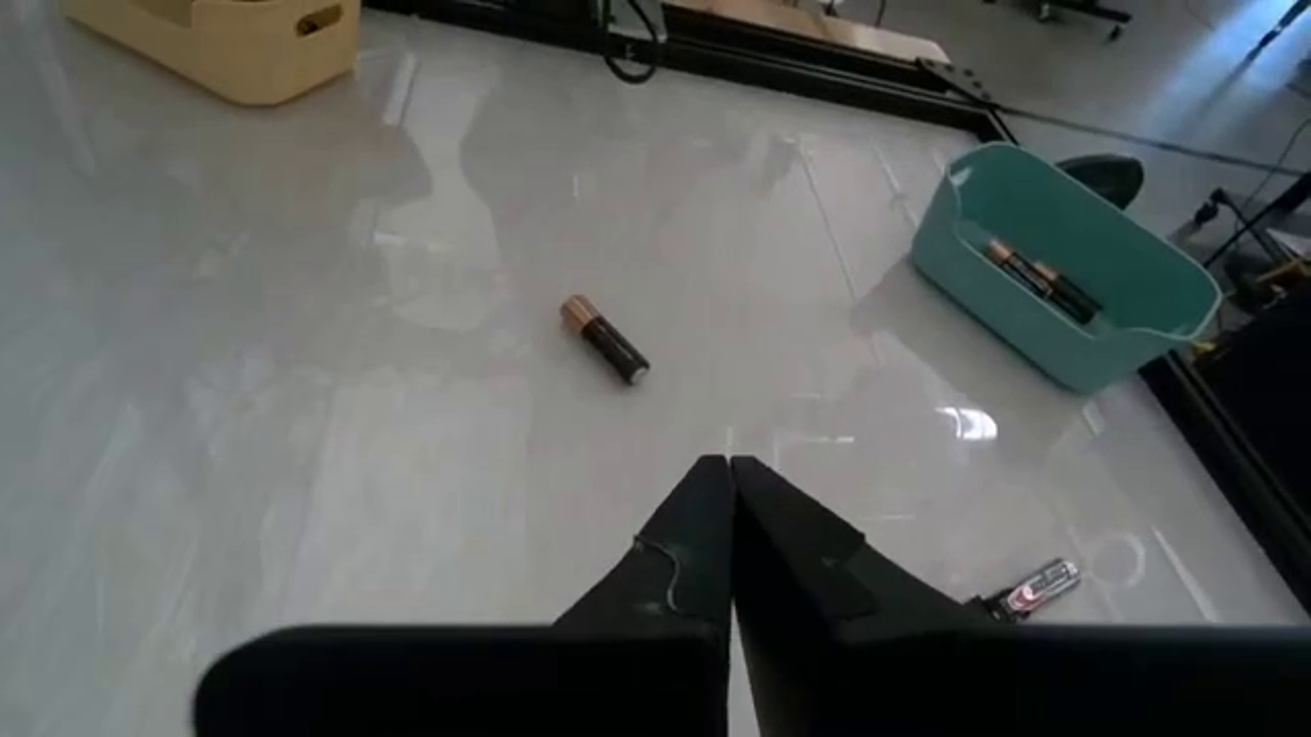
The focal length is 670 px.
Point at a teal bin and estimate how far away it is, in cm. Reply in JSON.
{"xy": [1008, 197], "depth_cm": 43.1}
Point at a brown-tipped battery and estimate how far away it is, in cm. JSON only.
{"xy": [584, 318], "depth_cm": 29.9}
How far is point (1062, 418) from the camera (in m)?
0.358
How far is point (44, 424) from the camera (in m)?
0.223
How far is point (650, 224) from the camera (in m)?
0.375
